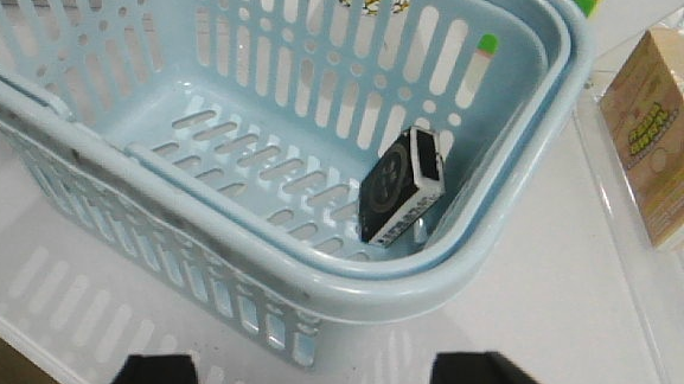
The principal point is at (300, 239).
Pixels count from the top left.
What are the camera-frame x, y, z coordinates of the dark tissue pack, in cm? The axes are x right, y down, z forward. (6.6, -3.5, 37.6)
